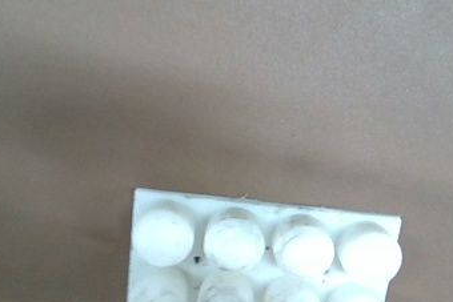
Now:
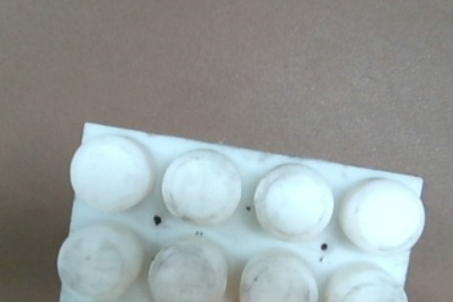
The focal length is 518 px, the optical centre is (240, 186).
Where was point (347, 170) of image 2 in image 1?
[343, 216]
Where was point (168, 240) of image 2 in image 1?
[207, 274]
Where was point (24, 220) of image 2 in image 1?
[91, 262]
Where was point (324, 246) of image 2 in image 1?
[326, 271]
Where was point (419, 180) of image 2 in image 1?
[398, 220]
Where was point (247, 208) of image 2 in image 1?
[267, 249]
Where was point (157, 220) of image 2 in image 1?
[197, 259]
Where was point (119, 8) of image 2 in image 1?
[154, 94]
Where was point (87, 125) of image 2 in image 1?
[137, 191]
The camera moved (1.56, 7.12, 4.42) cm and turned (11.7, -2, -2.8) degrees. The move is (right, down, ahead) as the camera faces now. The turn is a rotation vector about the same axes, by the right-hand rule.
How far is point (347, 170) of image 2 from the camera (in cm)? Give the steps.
Same point in image 1: (343, 216)
Lens distortion: small
With the camera's turn undone = (343, 216) rotated by (-11.7, 2, 2.8) degrees = (362, 331)
Parallax in y = 331 - 170 = 161 px
Pixels from centre = 331 - 186 = 145 px
Depth = (focal length * move down - pixels from centre * move ahead) / parallax = (518 * 7.12 - 145 * 4.42) / 161 = (3688.16 - 640.9) / 161 = 3047.26 / 161 = 18.9 cm
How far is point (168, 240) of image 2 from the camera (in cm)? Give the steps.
Same point in image 1: (207, 274)
Lens distortion: small
With the camera's turn undone = (207, 274) rotated by (-11.7, 2, 2.8) degrees = (217, 387)
Parallax in y = 387 - 240 = 147 px
Pixels from centre = 387 - 186 = 201 px
Depth = (focal length * move down - pixels from centre * move ahead) / parallax = (518 * 7.12 - 201 * 4.42) / 147 = (3688.16 - 888.42) / 147 = 2799.74 / 147 = 19.0 cm
